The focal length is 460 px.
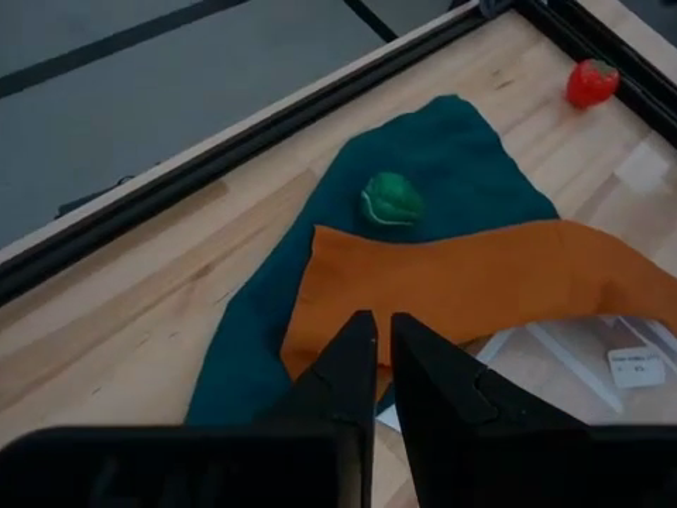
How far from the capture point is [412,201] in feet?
1.342

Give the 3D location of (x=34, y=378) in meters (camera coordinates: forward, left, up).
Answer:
(0.319, 0.214, -0.088)

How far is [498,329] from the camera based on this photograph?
0.332 meters

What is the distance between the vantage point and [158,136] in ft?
4.564

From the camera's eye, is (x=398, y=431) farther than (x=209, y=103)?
No

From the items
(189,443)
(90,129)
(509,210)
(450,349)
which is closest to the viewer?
(189,443)

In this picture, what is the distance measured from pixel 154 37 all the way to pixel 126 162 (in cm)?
52.3

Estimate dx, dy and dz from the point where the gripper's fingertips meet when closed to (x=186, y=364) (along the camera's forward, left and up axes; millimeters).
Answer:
(237, 126, -64)

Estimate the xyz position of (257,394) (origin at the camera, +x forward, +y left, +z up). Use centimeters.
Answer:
(32.2, 5.7, -9.9)

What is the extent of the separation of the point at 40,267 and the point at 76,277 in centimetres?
2.6

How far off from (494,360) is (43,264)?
37.4cm

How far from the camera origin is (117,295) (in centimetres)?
35.6

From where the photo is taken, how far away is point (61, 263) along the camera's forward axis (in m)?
0.349

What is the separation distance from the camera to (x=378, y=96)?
50.5 cm

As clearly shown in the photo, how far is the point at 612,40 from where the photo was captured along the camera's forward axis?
616 mm

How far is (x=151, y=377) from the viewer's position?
1.105ft

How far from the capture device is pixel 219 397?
1.049 ft

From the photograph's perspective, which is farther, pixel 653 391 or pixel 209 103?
pixel 209 103

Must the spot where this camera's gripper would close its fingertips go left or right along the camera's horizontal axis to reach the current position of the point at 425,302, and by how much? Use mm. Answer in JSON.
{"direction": "right", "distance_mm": 58}

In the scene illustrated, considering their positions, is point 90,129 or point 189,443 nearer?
point 189,443

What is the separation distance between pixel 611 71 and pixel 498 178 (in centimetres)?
21.2

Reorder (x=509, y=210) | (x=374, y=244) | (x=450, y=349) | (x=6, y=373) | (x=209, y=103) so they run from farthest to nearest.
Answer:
(x=209, y=103), (x=509, y=210), (x=374, y=244), (x=6, y=373), (x=450, y=349)

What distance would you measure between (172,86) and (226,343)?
1377mm

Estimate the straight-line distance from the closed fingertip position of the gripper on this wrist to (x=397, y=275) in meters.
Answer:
0.287

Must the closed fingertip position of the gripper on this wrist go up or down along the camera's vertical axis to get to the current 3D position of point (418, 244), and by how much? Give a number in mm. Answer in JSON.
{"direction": "up", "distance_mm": 29}

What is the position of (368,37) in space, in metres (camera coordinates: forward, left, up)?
(1.780, -0.119, 0.843)

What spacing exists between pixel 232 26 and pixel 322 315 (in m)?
1.617
